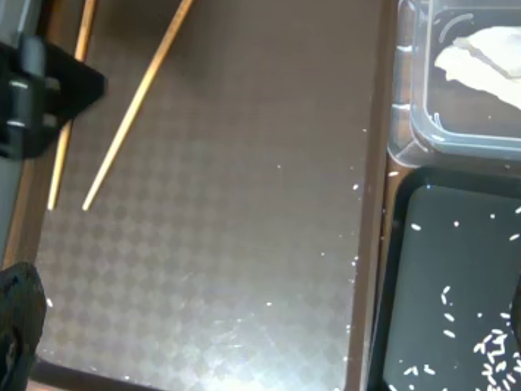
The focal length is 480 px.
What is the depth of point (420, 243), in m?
0.34
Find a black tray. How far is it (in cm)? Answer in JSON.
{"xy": [212, 294], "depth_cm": 36.7}
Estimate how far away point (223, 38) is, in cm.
40.6
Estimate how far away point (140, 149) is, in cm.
40.5
